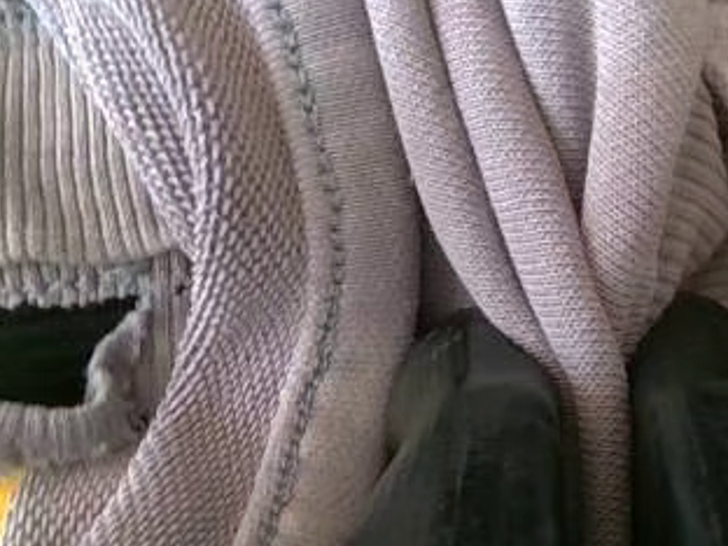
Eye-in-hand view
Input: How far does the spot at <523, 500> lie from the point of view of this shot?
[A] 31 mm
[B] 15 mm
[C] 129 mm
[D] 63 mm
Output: [D] 63 mm
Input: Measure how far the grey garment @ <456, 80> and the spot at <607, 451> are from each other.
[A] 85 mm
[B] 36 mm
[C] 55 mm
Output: [B] 36 mm
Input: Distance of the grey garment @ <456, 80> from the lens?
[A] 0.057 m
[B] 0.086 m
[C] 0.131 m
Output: [B] 0.086 m
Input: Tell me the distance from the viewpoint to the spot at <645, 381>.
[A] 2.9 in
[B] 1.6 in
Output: [A] 2.9 in
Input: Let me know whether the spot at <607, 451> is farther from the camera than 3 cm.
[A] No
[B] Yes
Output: [B] Yes
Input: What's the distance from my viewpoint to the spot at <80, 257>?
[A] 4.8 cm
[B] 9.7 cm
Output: [B] 9.7 cm
